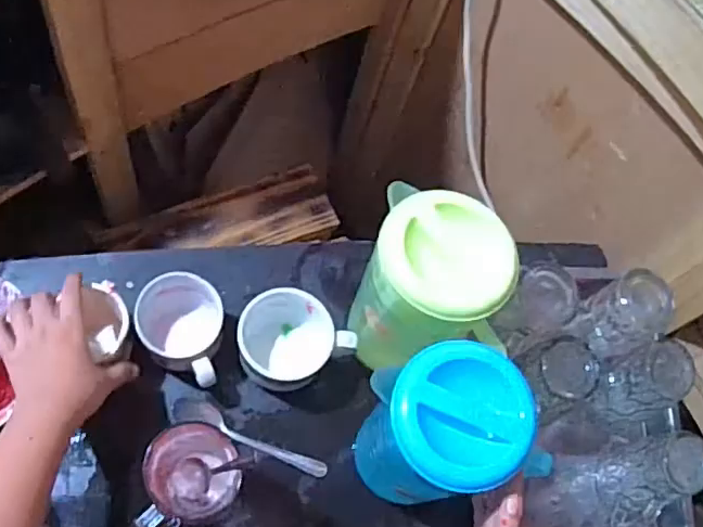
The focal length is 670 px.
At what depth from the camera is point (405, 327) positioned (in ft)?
1.735

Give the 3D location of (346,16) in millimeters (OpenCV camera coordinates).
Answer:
(-3, -351, 899)

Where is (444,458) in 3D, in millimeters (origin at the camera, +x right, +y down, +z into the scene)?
(66, 135, 448)

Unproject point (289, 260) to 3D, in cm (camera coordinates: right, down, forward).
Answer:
(-6.5, -0.4, 70.3)

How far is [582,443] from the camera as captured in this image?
0.670 metres

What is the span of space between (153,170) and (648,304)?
0.686 metres

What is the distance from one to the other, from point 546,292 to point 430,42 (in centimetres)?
48.1

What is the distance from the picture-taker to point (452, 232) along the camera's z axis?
514 millimetres

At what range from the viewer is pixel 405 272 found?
1.681 ft

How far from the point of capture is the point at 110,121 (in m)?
0.736

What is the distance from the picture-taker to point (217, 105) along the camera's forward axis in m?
0.959

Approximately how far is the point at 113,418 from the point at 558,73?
659 mm

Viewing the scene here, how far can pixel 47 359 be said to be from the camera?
479mm

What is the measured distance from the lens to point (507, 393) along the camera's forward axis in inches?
18.39

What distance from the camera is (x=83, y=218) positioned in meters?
0.906
